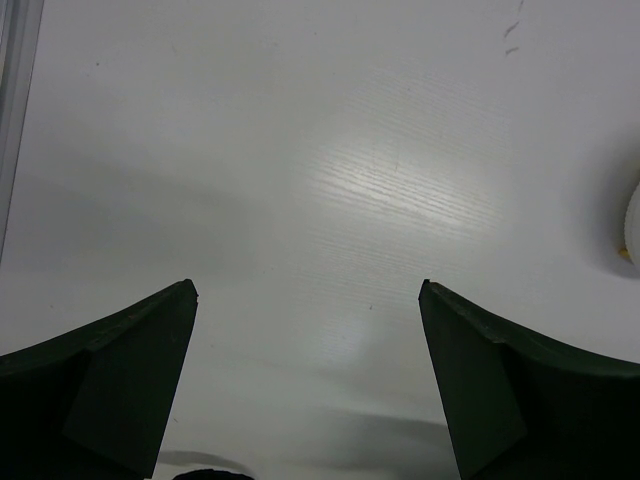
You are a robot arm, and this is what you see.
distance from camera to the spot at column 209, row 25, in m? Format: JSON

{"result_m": 0.291}

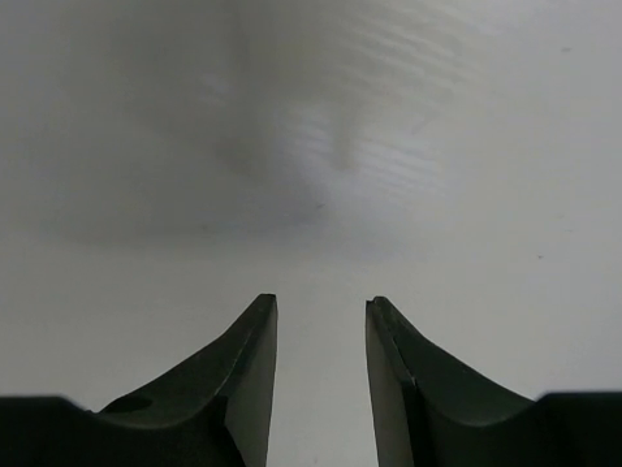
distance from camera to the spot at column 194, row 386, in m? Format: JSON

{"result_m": 0.082}

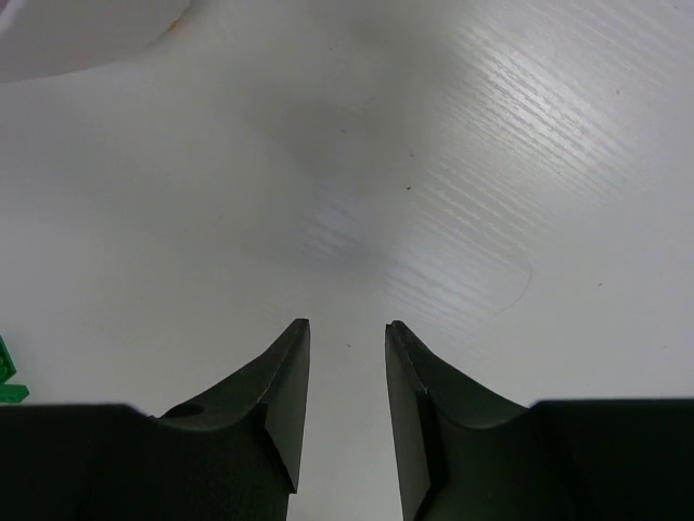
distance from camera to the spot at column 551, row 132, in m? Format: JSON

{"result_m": 0.169}

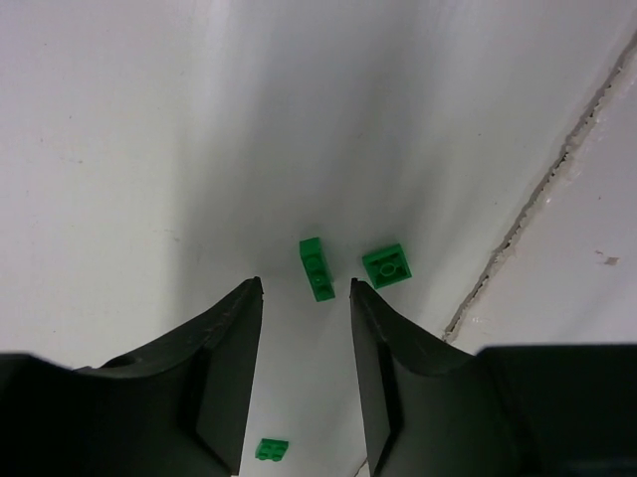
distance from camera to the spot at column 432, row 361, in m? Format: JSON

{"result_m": 0.072}

